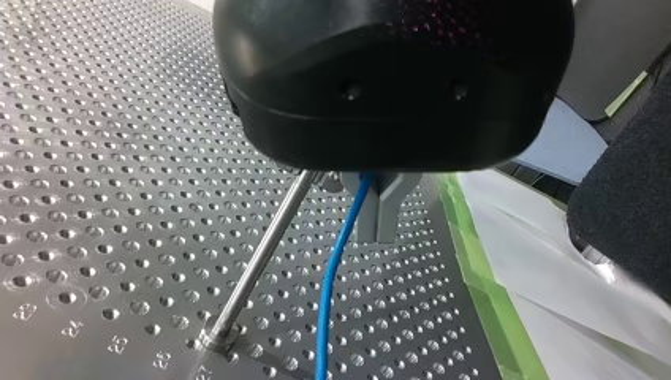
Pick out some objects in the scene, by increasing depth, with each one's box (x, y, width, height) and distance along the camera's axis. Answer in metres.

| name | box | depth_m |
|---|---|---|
| metal post | [201, 171, 117, 179] | 0.237 |
| green tape | [440, 174, 109, 206] | 0.366 |
| white paper sheet | [459, 171, 212, 207] | 0.511 |
| black office chair | [568, 74, 103, 225] | 0.751 |
| green tape | [605, 71, 42, 46] | 1.210 |

